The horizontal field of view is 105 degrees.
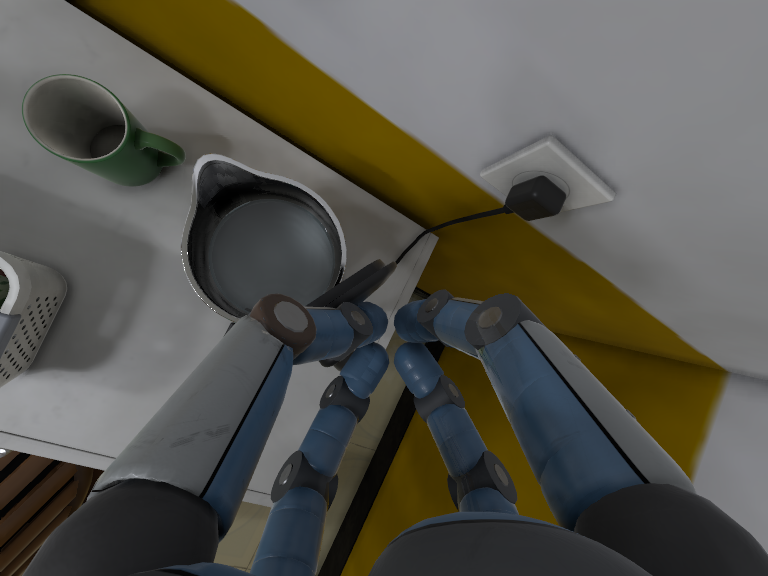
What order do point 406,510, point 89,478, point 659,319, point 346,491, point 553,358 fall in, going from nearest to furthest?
point 553,358
point 659,319
point 89,478
point 406,510
point 346,491

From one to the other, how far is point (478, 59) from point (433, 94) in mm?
50

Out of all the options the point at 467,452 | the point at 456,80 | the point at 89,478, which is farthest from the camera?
the point at 89,478

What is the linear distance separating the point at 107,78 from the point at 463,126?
1.414ft

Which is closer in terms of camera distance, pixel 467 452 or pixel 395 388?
pixel 467 452

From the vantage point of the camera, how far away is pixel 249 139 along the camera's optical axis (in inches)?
16.07

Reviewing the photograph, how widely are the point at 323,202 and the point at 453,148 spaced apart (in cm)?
14.6

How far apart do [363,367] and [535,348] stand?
0.332 feet

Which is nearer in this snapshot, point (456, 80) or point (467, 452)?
point (467, 452)

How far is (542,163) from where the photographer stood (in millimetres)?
242

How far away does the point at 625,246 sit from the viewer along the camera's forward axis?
31.2 cm

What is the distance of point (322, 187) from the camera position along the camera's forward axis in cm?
44.3

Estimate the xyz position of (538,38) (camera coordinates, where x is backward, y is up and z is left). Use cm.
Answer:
(-16.7, 14.2, -8.8)

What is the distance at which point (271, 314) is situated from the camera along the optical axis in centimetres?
9.0

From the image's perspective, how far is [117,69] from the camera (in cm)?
35.8

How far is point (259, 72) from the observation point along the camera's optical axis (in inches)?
12.58

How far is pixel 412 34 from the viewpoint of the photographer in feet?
0.653

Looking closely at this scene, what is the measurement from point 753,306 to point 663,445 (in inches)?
14.96

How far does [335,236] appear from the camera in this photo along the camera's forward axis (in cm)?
30.0

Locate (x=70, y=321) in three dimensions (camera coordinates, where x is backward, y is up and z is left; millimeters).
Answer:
(-357, -41, 381)

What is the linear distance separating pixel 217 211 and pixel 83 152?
0.666 ft

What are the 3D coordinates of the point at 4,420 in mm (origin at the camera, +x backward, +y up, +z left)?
(-342, -154, 442)

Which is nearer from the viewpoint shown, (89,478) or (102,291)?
(102,291)
